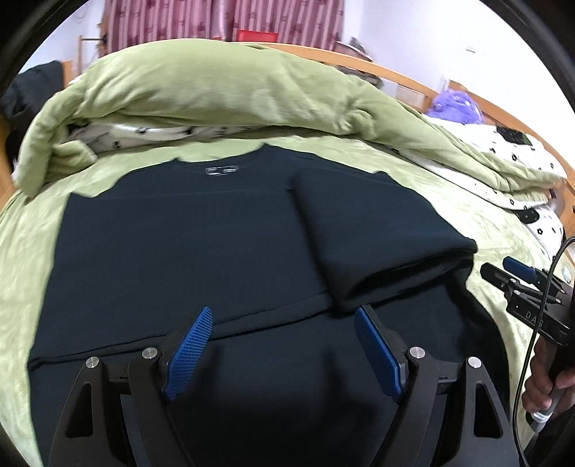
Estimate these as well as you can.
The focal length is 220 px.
### Give me the range from the camera to the green plush bedspread located at [129, 160]. [millimetres]
358 mm.

### Which of the two, point [422, 111] or the dark sweater located at [186, 245], is further from the camera?
Point [422, 111].

### If I'm looking through this camera, how far away is point [349, 216], in millimetres?
223 mm.

### Depth of point [268, 397] from the viewer, in millimetres?
133 mm.

### distance from camera to point [343, 247], in millimetres?
196 mm.

### What's the length of the vector from the green plush bedspread located at [129, 160] to point [336, 248], in millimetres?
453 mm.

